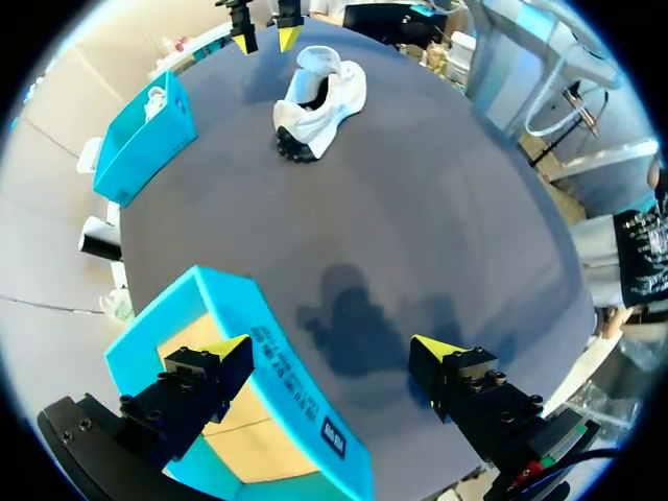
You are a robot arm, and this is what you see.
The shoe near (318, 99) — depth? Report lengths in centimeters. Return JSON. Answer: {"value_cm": 35.4}
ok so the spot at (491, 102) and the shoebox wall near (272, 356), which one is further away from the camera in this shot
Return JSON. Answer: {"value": "spot at (491, 102)"}
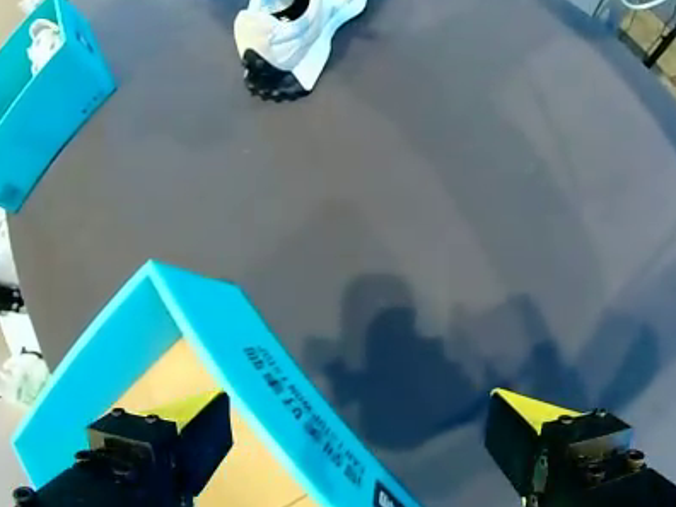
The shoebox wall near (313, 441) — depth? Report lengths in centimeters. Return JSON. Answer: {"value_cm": 23.4}
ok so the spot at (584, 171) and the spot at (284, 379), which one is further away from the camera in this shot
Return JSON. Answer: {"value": "spot at (584, 171)"}
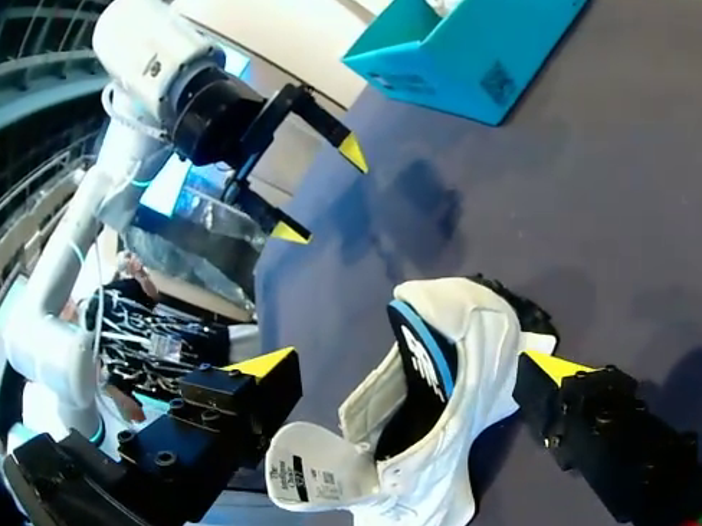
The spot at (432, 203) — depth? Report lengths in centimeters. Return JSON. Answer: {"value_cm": 36.2}
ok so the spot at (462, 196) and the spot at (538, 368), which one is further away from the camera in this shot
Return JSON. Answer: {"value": "spot at (462, 196)"}
